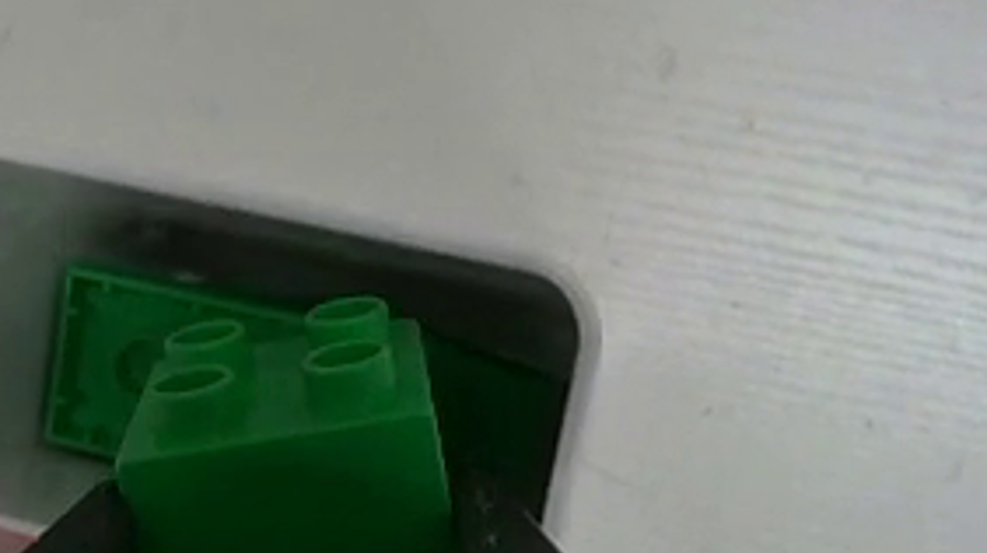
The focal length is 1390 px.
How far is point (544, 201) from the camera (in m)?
0.283
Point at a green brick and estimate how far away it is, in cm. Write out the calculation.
Location: (281, 474)
Opposite edges: (121, 484), (440, 436)
Size in pixels = √((440 − 121)² + (484 − 436)²) = 323 px
True size ≈ 3.0 cm
Distance from the camera = focal length × true size / size in pixels = 1390 × 3.0 / 323 = 12.9 cm
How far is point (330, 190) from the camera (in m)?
0.291
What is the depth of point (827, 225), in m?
0.271
